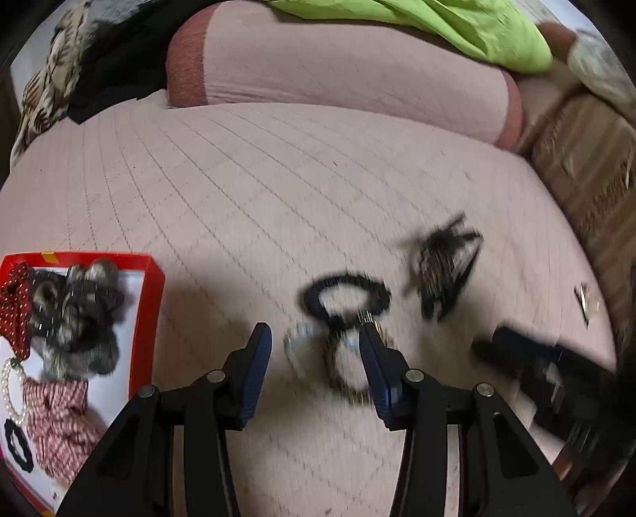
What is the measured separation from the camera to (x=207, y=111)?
301mm

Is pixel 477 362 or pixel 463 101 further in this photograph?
pixel 463 101

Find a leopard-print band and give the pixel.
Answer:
(350,378)

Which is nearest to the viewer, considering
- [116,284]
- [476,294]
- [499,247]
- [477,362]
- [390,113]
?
[116,284]

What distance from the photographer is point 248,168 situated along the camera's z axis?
0.230m

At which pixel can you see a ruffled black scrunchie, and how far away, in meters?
(345,293), 0.177 meters

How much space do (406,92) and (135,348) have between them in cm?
51.0

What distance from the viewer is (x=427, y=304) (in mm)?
180

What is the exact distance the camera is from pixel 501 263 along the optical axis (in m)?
0.217

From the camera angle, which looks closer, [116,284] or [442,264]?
[116,284]

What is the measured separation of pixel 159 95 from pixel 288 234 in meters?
0.460

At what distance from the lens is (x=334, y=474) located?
0.112m

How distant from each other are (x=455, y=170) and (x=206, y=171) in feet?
1.058

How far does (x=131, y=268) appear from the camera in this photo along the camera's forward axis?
14.5 cm

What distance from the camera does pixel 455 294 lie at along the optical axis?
0.529ft

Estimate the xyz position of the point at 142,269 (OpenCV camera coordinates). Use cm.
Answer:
(-12.8, 0.2, 14.7)

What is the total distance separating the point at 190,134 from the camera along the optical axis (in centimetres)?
25.9

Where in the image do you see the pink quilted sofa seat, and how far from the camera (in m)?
[239,179], 0.221 m

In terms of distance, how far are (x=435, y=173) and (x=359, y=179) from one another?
117mm

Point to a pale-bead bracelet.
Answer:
[298, 342]

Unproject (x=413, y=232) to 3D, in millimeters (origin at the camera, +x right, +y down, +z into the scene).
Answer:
(92, -32, 217)
